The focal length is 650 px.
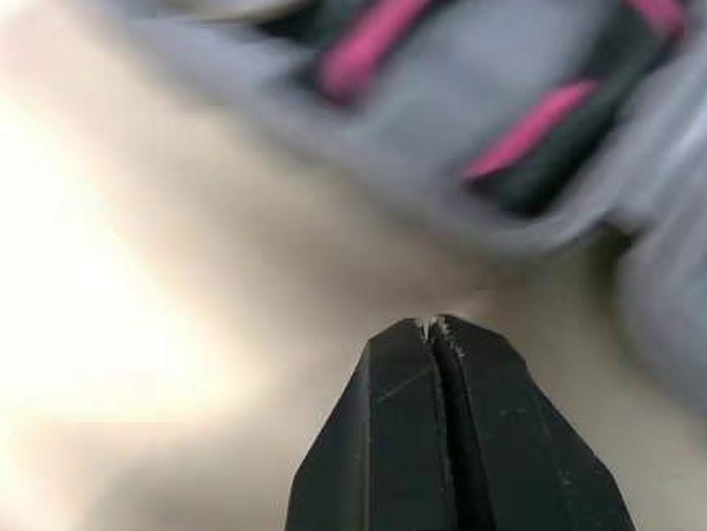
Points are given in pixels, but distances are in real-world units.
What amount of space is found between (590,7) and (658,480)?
95 millimetres

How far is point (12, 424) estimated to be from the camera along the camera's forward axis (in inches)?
4.28

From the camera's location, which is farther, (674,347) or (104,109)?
(104,109)

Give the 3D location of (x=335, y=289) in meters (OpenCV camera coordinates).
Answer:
(-0.003, 0.004, 0.116)

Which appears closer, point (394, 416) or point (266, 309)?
point (394, 416)

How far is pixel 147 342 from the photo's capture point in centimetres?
11.5

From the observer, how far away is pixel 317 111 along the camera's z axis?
4.88 inches

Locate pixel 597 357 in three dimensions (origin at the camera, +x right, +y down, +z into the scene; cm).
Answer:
(4.0, 1.5, 10.4)

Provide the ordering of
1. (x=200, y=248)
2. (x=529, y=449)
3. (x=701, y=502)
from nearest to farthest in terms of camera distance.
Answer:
(x=529, y=449), (x=701, y=502), (x=200, y=248)

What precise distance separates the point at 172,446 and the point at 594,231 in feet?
0.263

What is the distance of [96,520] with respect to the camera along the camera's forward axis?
101mm

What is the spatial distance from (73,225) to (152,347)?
0.103 feet

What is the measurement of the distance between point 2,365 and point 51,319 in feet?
0.037

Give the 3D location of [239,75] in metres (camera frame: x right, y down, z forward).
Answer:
(-0.022, -0.038, 0.130)

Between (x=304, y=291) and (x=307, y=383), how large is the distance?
0.056ft

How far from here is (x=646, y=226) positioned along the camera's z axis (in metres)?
0.111

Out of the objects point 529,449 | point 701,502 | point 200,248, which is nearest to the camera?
point 529,449

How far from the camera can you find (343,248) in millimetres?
119

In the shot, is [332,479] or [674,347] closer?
[332,479]

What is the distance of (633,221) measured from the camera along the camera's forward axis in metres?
0.110

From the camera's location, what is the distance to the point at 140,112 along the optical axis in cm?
13.7

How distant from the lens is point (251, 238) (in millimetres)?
122
